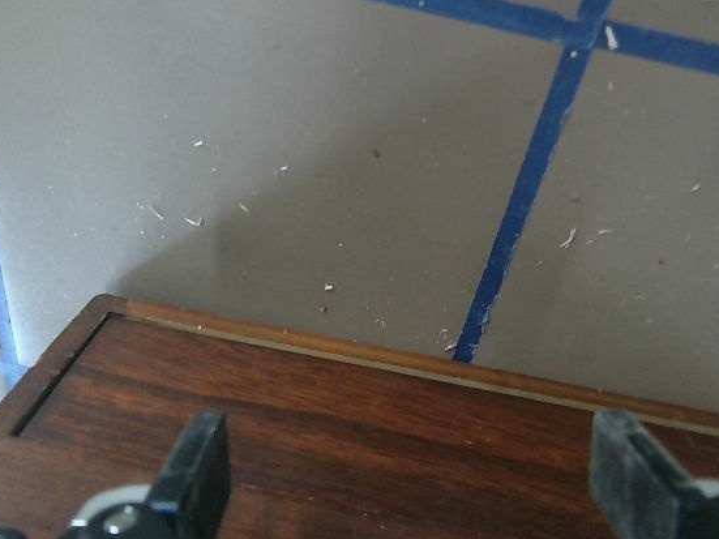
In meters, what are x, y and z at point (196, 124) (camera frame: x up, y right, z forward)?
(0.059, -0.066, 0.247)

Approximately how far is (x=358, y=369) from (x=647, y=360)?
135 millimetres

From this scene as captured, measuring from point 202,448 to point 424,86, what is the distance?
0.156m

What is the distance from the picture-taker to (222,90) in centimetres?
23.8

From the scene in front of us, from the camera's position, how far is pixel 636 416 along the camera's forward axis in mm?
282

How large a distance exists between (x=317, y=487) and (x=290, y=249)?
10.3cm

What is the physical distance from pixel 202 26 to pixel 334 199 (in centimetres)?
8.3

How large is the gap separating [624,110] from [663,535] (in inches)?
6.76

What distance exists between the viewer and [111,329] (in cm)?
28.0

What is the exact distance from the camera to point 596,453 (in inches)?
5.52

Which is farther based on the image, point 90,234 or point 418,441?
point 90,234

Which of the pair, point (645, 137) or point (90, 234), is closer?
point (645, 137)

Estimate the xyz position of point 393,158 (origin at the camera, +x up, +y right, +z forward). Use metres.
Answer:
(0.044, 0.014, 0.244)

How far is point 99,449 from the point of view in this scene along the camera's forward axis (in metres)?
0.226

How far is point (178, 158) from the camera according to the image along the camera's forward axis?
25.7 centimetres

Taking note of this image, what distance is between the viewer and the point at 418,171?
24.5 cm

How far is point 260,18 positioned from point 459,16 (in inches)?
2.82

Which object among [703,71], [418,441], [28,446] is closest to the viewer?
[28,446]

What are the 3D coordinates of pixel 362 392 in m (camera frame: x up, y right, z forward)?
(-0.054, 0.001, 0.270)

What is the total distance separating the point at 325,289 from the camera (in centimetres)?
28.4

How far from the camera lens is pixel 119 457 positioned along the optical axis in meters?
0.225

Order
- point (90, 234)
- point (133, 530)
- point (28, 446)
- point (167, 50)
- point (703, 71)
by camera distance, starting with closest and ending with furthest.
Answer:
point (133, 530) → point (28, 446) → point (703, 71) → point (167, 50) → point (90, 234)
